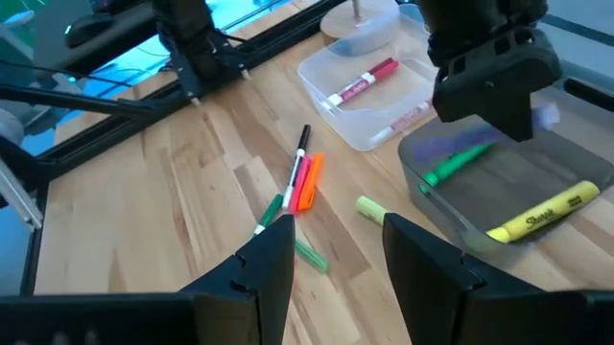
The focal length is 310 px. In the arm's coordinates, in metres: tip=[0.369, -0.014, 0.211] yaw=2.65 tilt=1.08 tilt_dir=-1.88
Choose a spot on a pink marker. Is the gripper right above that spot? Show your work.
Pink marker: pixel (385, 68)
Going straight down, the gripper lands at: (407, 344)
Offset right in the image: about 0.039 m (measured in the arm's xy plane; from this camera angle, the point appears left of the landing spot)
Offset up in the image: about 0.372 m
Image right, in the arm's axes = (cos(yaw), sin(yaw)) = (cos(2.65), sin(2.65)) = (-0.882, 0.472)
Image up, in the arm's axes = (-sin(yaw), cos(yaw)) = (-0.472, -0.882)
Move = offset right * image right + offset up * image up = 0.039 * (-0.882, 0.472) + 0.372 * (-0.472, -0.882) = (-0.210, -0.310) m
Target = tip + move = (0.369, -0.014) + (-0.210, -0.310) = (0.159, -0.324) m
Length of the move = sqrt((-0.210)^2 + (-0.310)^2) = 0.374 m
Lined up (within 0.02 m)? 0.374 >= 0.02, so no
